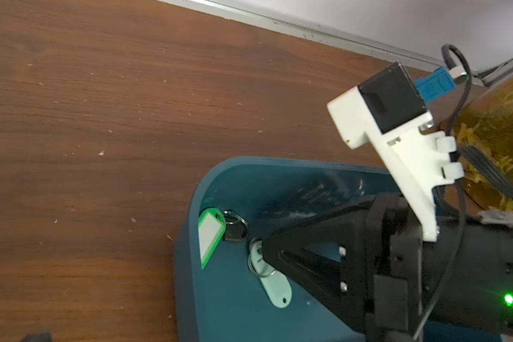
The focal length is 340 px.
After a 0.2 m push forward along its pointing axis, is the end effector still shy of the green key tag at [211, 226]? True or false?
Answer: false
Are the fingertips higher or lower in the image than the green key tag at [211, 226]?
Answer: lower
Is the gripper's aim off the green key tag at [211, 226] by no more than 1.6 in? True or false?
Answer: false
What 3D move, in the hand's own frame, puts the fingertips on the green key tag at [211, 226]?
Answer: right by 0.001 m / down by 0.076 m / forward by 0.138 m
